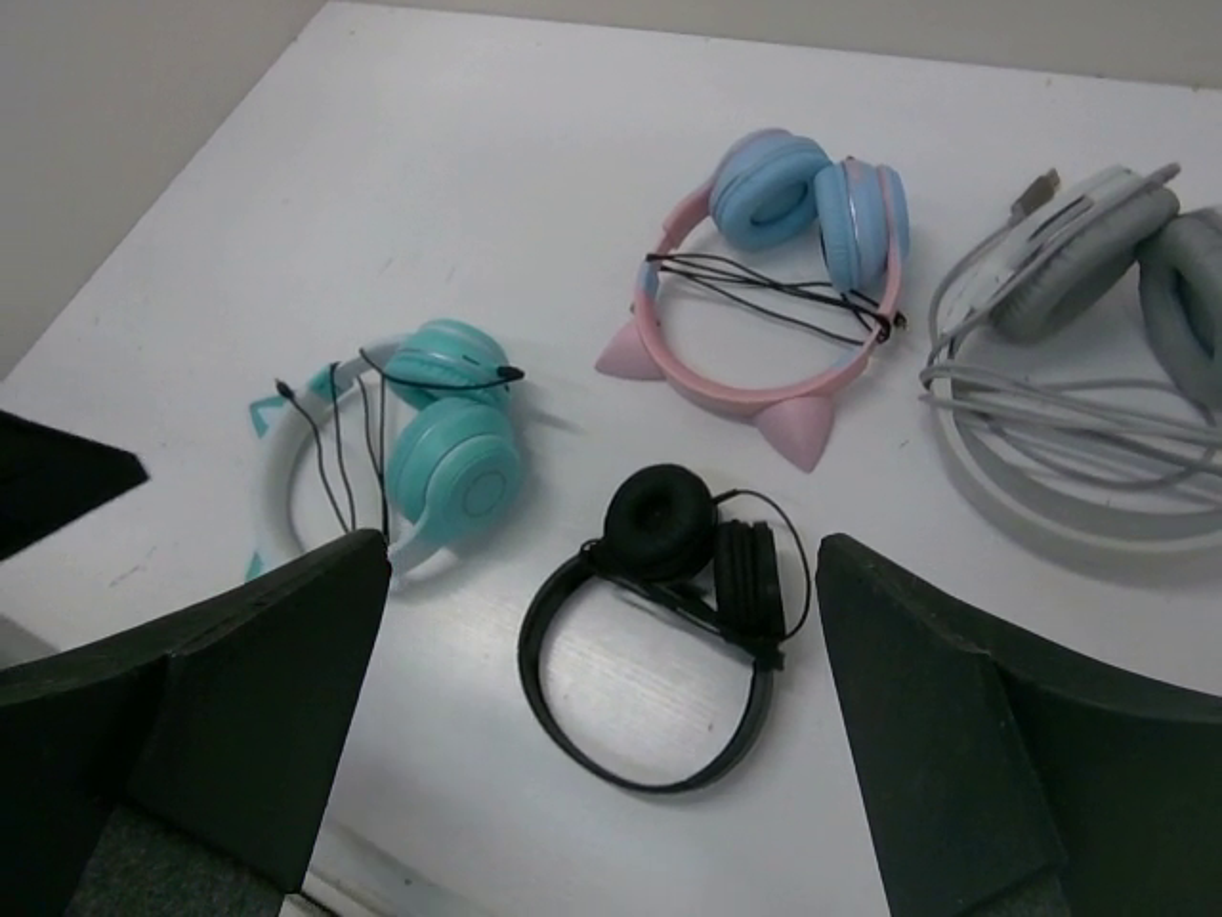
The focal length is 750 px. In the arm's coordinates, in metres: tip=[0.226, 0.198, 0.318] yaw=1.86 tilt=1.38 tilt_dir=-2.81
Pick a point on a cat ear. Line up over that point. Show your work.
Cat ear: pixel (795, 425)
Spot straight below the gripper: (743, 742)
Error right in the picture ~ 0.045 m
Error up in the picture ~ 0.185 m
Picture right, in the arm's axes = (cos(yaw), sin(yaw)) = (cos(1.86), sin(1.86)) = (-0.285, 0.958)
Picture up, in the arm's axes = (-sin(yaw), cos(yaw)) = (-0.958, -0.285)
Move = error right * picture right + error up * picture up = 0.045 * (-0.285, 0.958) + 0.185 * (-0.958, -0.285) = (-0.190, -0.010) m
Target = tip + move = (0.226, 0.198) + (-0.190, -0.010) = (0.036, 0.188) m
Distance to move = sqrt((-0.190)**2 + (-0.010)**2) = 0.190 m
Lined up to begin with (within 0.02 m)? 0.190 >= 0.02, so no
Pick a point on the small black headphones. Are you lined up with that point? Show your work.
Small black headphones: pixel (663, 530)
Spot straight below the gripper: (743, 742)
Error right in the picture ~ -0.033 m
Error up in the picture ~ 0.109 m
Picture right, in the arm's axes = (cos(yaw), sin(yaw)) = (cos(1.86), sin(1.86)) = (-0.285, 0.958)
Picture up, in the arm's axes = (-sin(yaw), cos(yaw)) = (-0.958, -0.285)
Move = error right * picture right + error up * picture up = -0.033 * (-0.285, 0.958) + 0.109 * (-0.958, -0.285) = (-0.095, -0.063) m
Target = tip + move = (0.226, 0.198) + (-0.095, -0.063) = (0.131, 0.135) m
Distance to move = sqrt((-0.095)**2 + (-0.063)**2) = 0.114 m
Lined up (within 0.02 m)? 0.114 >= 0.02, so no
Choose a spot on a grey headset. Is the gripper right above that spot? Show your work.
Grey headset: pixel (1062, 249)
Spot straight below the gripper: (743, 742)
Error right in the picture ~ 0.198 m
Error up in the picture ~ 0.240 m
Picture right, in the arm's axes = (cos(yaw), sin(yaw)) = (cos(1.86), sin(1.86)) = (-0.285, 0.958)
Picture up, in the arm's axes = (-sin(yaw), cos(yaw)) = (-0.958, -0.285)
Move = error right * picture right + error up * picture up = 0.198 * (-0.285, 0.958) + 0.240 * (-0.958, -0.285) = (-0.286, 0.121) m
Target = tip + move = (0.226, 0.198) + (-0.286, 0.121) = (-0.060, 0.319) m
Distance to move = sqrt((-0.286)**2 + 0.121**2) = 0.311 m
Lined up (within 0.02 m)? 0.311 >= 0.02, so no
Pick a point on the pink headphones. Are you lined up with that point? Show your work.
Pink headphones: pixel (774, 182)
Spot straight below the gripper: (743, 742)
Error right in the picture ~ 0.050 m
Error up in the picture ~ 0.342 m
Picture right, in the arm's axes = (cos(yaw), sin(yaw)) = (cos(1.86), sin(1.86)) = (-0.285, 0.958)
Picture up, in the arm's axes = (-sin(yaw), cos(yaw)) = (-0.958, -0.285)
Move = error right * picture right + error up * picture up = 0.050 * (-0.285, 0.958) + 0.342 * (-0.958, -0.285) = (-0.342, -0.050) m
Target = tip + move = (0.226, 0.198) + (-0.342, -0.050) = (-0.116, 0.148) m
Distance to move = sqrt((-0.342)**2 + (-0.050)**2) = 0.346 m
Lined up (within 0.02 m)? 0.346 >= 0.02, so no
